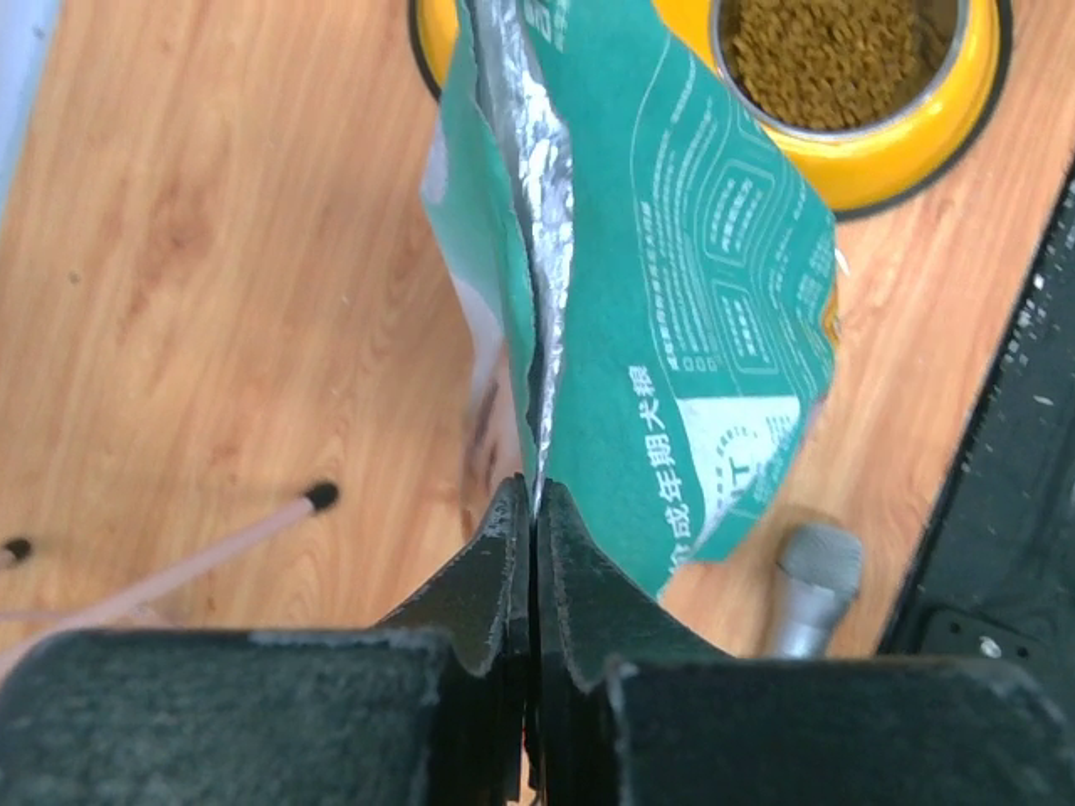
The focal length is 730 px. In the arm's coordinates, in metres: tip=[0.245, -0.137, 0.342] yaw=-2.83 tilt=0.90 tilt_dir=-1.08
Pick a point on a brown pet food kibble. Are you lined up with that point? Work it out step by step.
Brown pet food kibble: pixel (828, 62)
Going straight down, the gripper lands at: (643, 430)
Offset right in the picture ~ 0.108 m
Offset up in the picture ~ 0.222 m
Picture right, in the arm's axes = (cos(yaw), sin(yaw)) = (cos(-2.83), sin(-2.83)) = (-0.952, -0.307)
Picture up, in the arm's axes = (-sin(yaw), cos(yaw)) = (0.307, -0.952)
Move = offset right * picture right + offset up * picture up = 0.108 * (-0.952, -0.307) + 0.222 * (0.307, -0.952) = (-0.035, -0.244) m
Goal = tip + move = (0.245, -0.137) + (-0.035, -0.244) = (0.210, -0.381) m
Distance to move = sqrt((-0.035)**2 + (-0.244)**2) = 0.246 m
Lined up (within 0.02 m)? 0.246 >= 0.02, so no
